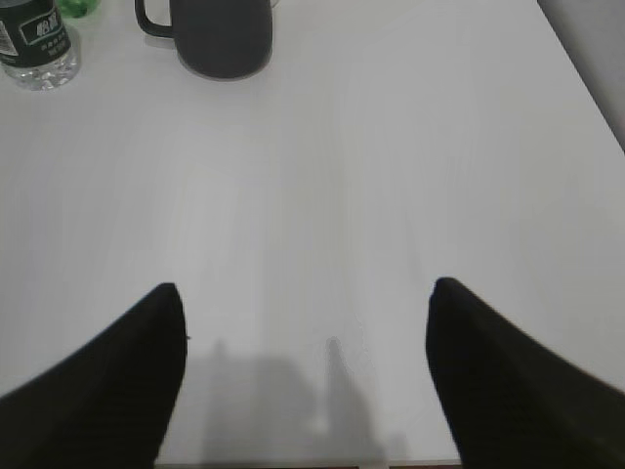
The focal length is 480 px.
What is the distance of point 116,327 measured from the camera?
94 millimetres

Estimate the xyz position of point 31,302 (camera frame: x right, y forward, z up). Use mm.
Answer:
(-175, 299, -53)

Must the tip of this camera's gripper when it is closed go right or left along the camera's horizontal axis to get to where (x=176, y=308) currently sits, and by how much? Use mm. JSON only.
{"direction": "left", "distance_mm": 31}

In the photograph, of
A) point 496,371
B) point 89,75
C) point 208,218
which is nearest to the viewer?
point 496,371

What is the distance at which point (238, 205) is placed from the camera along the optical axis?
0.35m

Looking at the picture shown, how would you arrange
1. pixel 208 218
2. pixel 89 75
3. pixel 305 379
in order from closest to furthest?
pixel 305 379 < pixel 208 218 < pixel 89 75

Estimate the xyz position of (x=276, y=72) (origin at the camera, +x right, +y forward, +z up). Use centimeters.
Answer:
(-3.4, 43.7, 13.1)

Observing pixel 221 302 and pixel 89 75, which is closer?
pixel 221 302

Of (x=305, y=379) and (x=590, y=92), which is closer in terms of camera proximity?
(x=305, y=379)

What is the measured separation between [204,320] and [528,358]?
0.24 meters

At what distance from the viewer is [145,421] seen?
0.09 m

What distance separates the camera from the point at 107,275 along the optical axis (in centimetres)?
31.2

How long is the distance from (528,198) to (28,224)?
0.36m

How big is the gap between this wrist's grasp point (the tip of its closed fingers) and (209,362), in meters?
0.18

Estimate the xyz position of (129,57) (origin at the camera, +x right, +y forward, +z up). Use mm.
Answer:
(-169, 440, 145)

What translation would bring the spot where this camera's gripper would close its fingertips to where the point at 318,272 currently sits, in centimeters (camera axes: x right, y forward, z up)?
(0.4, 20.1, -1.2)

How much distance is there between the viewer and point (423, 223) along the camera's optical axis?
0.35 meters

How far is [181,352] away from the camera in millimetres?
115

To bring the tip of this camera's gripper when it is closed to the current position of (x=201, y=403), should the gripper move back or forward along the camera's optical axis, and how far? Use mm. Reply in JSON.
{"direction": "forward", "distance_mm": 149}

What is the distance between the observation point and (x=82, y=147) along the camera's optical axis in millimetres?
373

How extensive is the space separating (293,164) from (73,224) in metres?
0.16

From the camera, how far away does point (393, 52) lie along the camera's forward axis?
1.524 feet

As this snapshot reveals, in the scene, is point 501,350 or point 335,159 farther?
point 335,159

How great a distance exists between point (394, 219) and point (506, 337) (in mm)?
262

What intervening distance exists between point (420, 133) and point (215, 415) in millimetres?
267

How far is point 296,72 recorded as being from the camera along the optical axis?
438 millimetres

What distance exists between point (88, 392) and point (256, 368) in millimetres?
218
